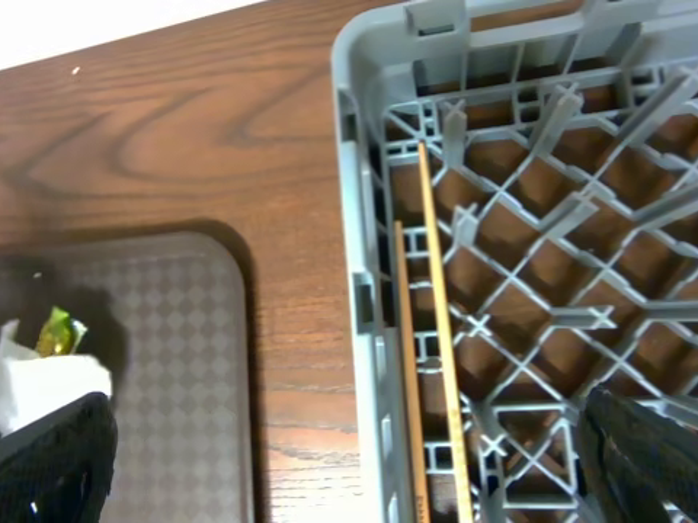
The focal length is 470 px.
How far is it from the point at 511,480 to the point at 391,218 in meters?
0.174

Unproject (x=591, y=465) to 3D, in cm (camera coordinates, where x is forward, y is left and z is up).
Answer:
(9.4, -4.8, -4.1)

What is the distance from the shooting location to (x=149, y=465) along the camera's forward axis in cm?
33.8

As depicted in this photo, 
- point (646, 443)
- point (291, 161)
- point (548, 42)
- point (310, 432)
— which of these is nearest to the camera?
point (646, 443)

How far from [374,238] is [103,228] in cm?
24.2

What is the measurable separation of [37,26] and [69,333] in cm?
24.8

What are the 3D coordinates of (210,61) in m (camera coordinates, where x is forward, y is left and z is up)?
(0.374, 0.111, 0.160)

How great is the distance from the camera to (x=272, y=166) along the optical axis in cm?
35.2

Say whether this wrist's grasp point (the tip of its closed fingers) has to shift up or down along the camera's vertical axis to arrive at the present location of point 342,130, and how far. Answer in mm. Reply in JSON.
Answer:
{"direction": "up", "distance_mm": 101}

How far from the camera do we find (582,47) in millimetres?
276

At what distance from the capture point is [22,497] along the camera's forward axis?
6.9cm

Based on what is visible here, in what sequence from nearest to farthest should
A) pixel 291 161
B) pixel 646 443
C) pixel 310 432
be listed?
pixel 646 443, pixel 310 432, pixel 291 161

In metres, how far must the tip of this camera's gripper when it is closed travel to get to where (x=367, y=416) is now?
0.127

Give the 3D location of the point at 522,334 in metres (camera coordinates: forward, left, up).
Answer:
(0.299, -0.109, -0.046)

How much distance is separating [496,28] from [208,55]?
230mm

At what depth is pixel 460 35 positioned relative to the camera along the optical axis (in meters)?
0.256

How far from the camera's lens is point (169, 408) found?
13.40 inches

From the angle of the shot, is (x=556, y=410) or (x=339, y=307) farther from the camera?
(x=339, y=307)

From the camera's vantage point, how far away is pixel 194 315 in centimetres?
34.5

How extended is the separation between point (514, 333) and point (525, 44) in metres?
0.172

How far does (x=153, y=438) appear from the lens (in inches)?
13.39

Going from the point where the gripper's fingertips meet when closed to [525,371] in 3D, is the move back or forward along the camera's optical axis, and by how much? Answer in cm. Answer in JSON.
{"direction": "forward", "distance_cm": 18.5}

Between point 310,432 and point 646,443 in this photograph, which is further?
point 310,432

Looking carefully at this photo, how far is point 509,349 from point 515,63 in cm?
17.4

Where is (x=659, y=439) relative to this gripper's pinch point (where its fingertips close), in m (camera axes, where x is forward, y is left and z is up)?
(-0.021, -0.051, 0.007)

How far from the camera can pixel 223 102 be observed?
1.203 ft

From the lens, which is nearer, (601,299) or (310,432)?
(601,299)
